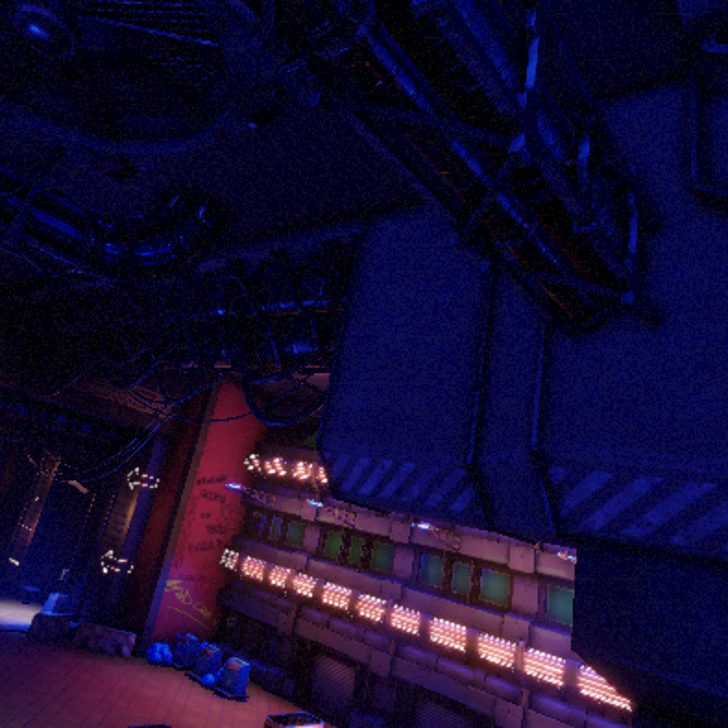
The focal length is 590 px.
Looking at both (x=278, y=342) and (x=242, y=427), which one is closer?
(x=278, y=342)

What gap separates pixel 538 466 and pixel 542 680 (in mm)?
17200

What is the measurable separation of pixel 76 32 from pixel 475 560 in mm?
21930

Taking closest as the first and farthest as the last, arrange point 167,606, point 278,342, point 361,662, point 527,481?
point 527,481 < point 278,342 < point 361,662 < point 167,606

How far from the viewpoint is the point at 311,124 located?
9031 millimetres

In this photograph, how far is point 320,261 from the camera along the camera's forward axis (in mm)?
13343

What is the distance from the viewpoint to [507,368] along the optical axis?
8.09 meters

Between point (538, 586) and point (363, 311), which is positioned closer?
point (363, 311)

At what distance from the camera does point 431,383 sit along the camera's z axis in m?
9.51

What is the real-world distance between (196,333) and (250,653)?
689 inches

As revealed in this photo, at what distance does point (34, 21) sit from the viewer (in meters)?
6.06

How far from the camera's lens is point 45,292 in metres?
19.9

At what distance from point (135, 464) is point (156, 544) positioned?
417 cm

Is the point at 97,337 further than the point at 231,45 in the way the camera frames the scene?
Yes

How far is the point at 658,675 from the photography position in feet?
21.0

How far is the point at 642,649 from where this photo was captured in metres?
6.53

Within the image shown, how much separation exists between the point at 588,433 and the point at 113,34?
698 centimetres

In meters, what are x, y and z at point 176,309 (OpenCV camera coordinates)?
(-5.45, -1.61, 16.52)

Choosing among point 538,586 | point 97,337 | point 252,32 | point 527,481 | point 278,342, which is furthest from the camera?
point 538,586

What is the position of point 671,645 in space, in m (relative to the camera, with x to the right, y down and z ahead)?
(2.89, 2.63, 6.41)

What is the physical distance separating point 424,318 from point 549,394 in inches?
136

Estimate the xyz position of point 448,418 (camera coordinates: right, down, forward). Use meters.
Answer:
(1.20, 0.75, 9.16)

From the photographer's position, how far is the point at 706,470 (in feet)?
19.3
